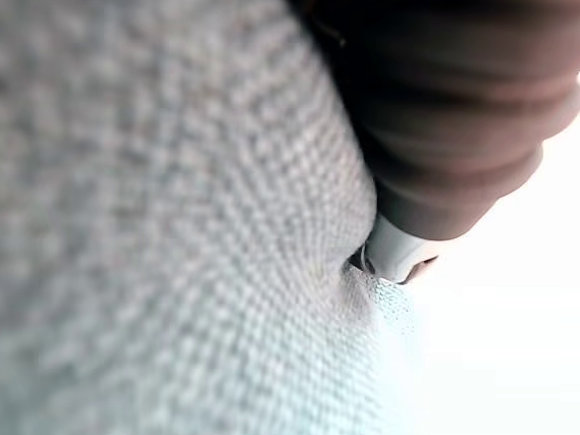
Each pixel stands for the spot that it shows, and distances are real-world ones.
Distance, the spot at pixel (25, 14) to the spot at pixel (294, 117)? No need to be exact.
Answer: about 4 centimetres
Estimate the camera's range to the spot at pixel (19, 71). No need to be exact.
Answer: about 4 centimetres
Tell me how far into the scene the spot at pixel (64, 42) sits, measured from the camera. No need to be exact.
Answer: about 4 centimetres
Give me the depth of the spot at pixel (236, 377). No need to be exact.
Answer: about 6 centimetres
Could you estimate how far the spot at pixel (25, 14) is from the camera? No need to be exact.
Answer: about 4 centimetres
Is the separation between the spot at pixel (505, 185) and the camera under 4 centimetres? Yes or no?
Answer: no
